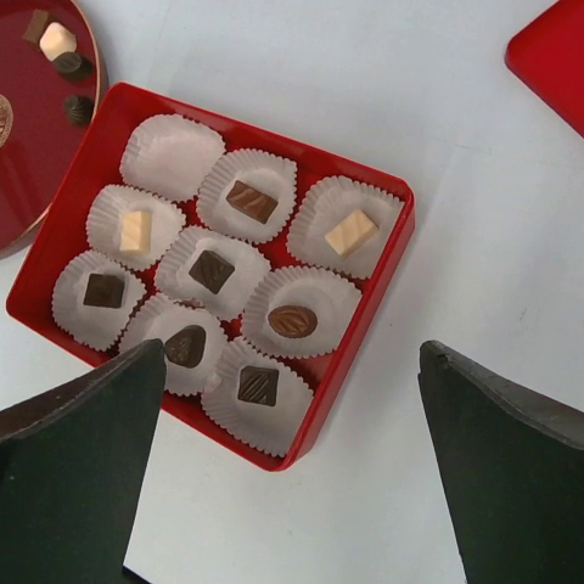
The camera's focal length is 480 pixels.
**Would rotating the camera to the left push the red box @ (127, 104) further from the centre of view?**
No.

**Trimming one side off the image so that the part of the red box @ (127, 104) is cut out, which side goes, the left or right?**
Left.

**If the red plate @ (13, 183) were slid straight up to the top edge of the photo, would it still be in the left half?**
Yes.

